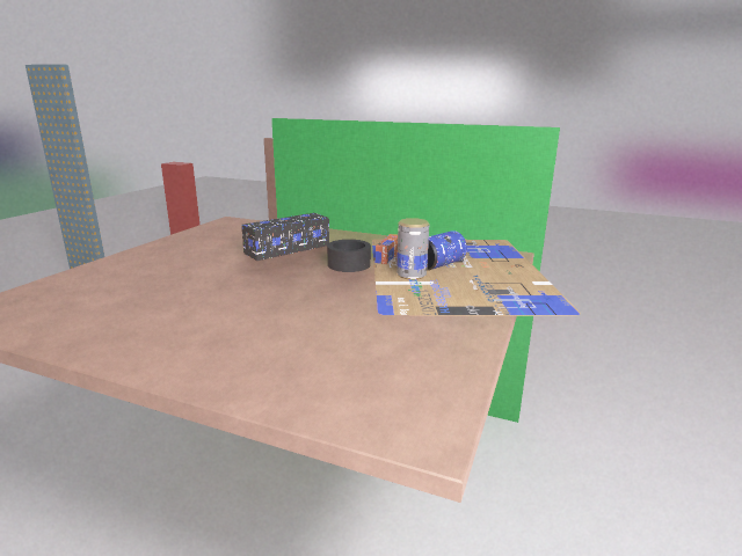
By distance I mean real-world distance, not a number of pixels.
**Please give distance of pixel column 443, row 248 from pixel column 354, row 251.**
roughly 19.9 cm

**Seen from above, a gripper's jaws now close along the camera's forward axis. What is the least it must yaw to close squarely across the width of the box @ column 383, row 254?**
roughly 70°

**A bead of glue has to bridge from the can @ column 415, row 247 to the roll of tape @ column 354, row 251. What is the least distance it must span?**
roughly 7.2 cm

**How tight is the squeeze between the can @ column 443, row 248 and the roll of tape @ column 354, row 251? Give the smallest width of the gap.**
roughly 9.8 cm

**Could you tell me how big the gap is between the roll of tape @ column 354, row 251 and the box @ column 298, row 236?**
roughly 10.5 cm

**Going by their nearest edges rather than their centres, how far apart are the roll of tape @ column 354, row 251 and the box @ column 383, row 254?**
roughly 1.3 cm

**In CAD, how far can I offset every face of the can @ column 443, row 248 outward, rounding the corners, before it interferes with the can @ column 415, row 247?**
roughly 1.0 cm

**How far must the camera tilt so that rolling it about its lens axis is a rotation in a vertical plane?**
roughly 21°

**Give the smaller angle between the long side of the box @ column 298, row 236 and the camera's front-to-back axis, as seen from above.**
roughly 50°

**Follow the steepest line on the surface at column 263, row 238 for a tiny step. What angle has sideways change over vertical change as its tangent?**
roughly 0°

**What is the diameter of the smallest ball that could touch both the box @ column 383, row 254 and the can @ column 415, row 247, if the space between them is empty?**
roughly 5.5 cm

